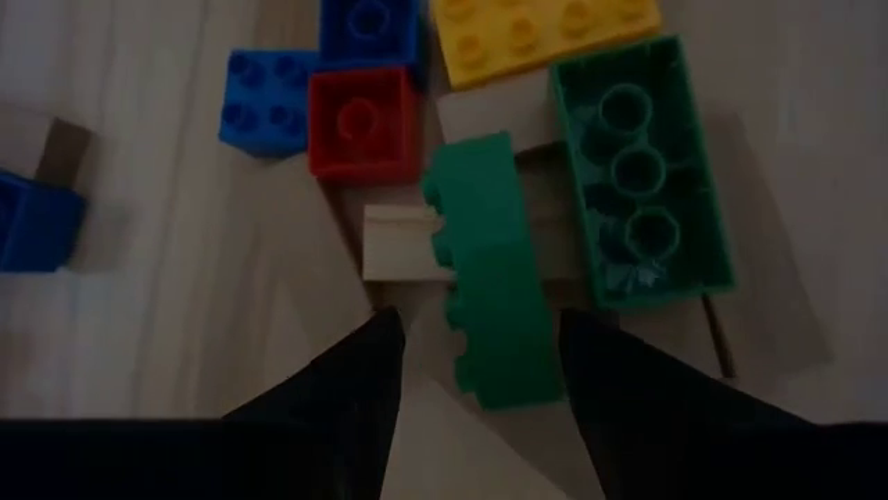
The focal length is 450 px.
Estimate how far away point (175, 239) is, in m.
0.171
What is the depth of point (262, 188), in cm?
15.1
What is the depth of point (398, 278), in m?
0.140
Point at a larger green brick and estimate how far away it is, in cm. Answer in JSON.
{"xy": [658, 259], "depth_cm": 10.7}
